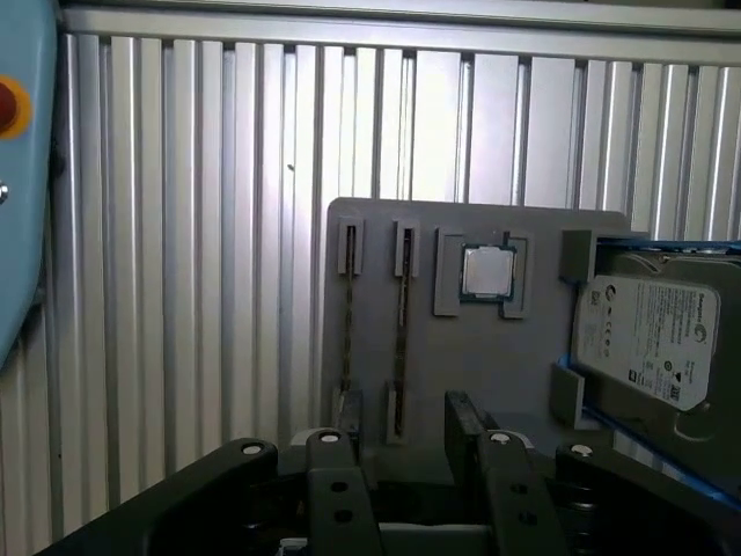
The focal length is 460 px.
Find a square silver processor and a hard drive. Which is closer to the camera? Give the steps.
Square silver processor: pixel (488, 263), depth ≈ 30.0 cm
Hard drive: pixel (657, 323), depth ≈ 23.1 cm
Depths: 23.1 < 30.0
Closer to the camera: hard drive
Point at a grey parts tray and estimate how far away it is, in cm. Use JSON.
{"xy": [490, 350], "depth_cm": 31.6}
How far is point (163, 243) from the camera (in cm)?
31.0
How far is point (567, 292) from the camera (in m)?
0.314
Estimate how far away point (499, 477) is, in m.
0.094
